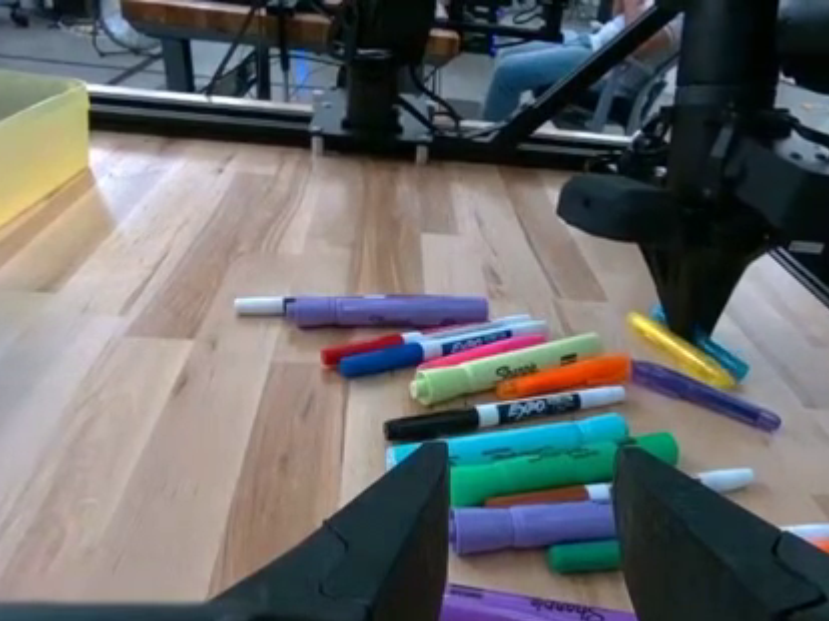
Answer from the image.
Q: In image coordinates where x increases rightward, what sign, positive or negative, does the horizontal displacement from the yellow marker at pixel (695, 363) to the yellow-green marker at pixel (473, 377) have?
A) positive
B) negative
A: B
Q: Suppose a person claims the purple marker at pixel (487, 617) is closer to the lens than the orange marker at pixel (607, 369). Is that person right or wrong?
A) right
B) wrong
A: A
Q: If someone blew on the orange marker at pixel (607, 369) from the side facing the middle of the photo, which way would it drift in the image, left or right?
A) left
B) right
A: B
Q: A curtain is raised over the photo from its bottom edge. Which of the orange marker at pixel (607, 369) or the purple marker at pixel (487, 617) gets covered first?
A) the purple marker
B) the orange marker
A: A
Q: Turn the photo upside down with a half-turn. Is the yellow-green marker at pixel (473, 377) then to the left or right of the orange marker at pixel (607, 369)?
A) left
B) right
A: B
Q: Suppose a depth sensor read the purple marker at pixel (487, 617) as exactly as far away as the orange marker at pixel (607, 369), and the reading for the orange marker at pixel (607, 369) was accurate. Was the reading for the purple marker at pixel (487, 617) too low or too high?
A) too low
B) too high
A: B
